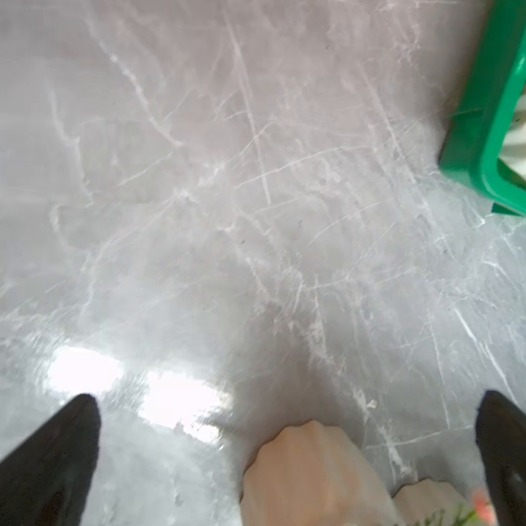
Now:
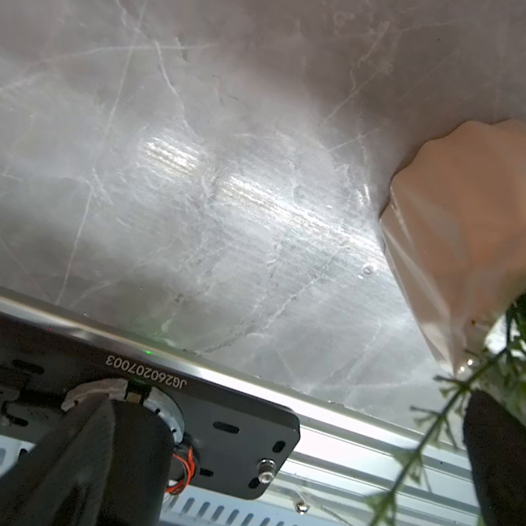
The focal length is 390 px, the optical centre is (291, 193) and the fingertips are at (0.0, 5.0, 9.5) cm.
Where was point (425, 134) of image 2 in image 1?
[260, 439]
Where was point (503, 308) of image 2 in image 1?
out of view
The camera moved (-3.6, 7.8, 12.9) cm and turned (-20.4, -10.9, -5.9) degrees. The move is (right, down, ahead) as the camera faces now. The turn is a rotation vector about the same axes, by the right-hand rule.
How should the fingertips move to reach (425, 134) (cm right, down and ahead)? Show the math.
Match in image 1: (260, 439)
Lens distortion: small, but non-square pixels can throw off triangulation
Depth: about 17.0 cm
Right of the camera: about 5.8 cm
Down from the camera: about -2.4 cm
From the fingertips = (right, down, depth) - fingertips = (5.8, -2.4, 17.0) - (0.0, 5.0, 9.5) = (5.8, -7.4, 7.5) cm
Would closing now pinch that exact spot? no
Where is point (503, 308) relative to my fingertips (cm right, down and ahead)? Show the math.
Match in image 1: out of view, so can't triangulate
Depth: about 10.6 cm
Right of the camera: about 5.8 cm
Down from the camera: about 2.9 cm
From the fingertips = (right, down, depth) - fingertips = (5.8, 2.9, 10.6) - (0.0, 5.0, 9.5) = (5.8, -2.1, 1.1) cm
Would closing now pinch that exact spot? no
